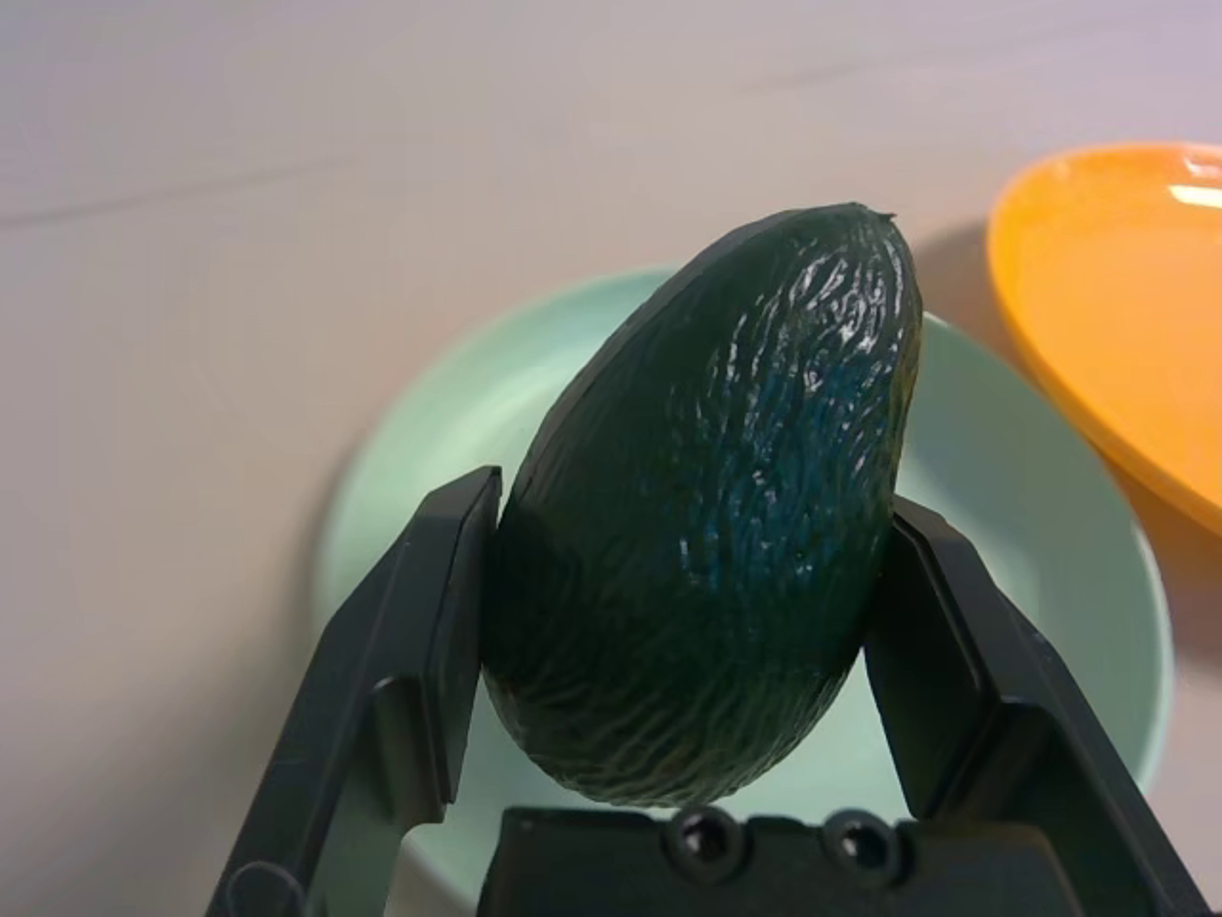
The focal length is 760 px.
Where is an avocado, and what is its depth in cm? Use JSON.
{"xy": [690, 543], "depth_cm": 8.8}
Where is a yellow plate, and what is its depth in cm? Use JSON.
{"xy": [1104, 234], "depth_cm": 23.2}
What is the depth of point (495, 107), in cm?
32.2
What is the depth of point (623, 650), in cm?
9.1
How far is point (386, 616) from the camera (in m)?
0.085
